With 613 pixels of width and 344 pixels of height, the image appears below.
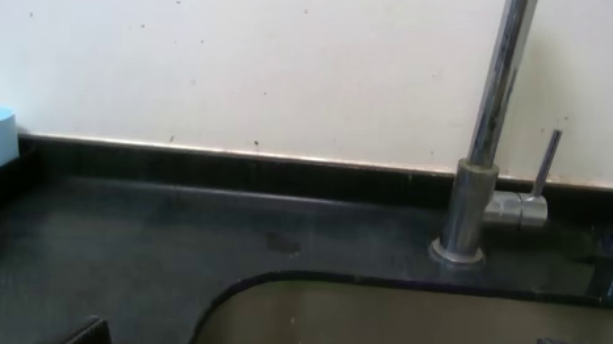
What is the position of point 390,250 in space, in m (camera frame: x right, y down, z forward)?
(0.082, 0.076, 0.414)

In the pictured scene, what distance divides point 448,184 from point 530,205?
4.08 inches

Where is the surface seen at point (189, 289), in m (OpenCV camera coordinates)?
(-0.095, 0.096, 0.348)

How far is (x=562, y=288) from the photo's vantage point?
0.37 m

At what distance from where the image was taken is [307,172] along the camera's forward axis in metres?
0.49

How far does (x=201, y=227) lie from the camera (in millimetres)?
436

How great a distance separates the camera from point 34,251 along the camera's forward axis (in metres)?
0.39

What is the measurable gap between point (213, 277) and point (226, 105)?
0.679 ft

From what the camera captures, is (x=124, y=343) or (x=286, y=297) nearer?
(x=124, y=343)

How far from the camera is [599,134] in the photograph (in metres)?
0.47

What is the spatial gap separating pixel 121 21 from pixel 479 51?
375mm

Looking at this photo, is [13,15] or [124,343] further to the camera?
[13,15]

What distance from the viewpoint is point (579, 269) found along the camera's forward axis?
40.1 cm

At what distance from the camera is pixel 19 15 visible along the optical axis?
0.47 metres

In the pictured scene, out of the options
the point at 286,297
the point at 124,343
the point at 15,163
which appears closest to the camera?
the point at 124,343

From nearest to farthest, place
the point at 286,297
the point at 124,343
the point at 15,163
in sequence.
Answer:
the point at 124,343, the point at 286,297, the point at 15,163

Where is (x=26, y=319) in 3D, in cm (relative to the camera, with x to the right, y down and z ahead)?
(-20.7, 10.9, 31.6)

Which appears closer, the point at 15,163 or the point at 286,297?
the point at 286,297

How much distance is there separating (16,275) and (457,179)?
0.39 m

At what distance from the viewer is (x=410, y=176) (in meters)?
0.48

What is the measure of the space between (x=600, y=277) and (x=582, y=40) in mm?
239

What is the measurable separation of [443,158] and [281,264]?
0.23 m

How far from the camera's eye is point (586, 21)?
0.43m
